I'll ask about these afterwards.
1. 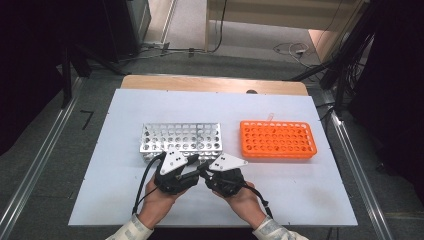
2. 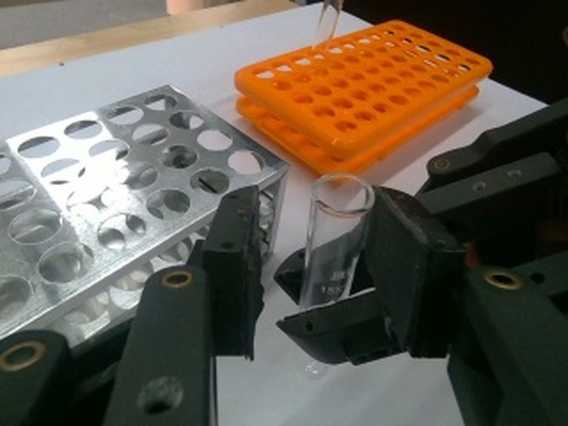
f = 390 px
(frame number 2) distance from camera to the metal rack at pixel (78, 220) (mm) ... 154
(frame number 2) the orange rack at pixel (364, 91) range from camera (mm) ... 315
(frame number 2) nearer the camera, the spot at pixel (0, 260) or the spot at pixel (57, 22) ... spot at pixel (0, 260)
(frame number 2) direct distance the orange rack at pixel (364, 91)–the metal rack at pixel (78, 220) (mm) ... 242
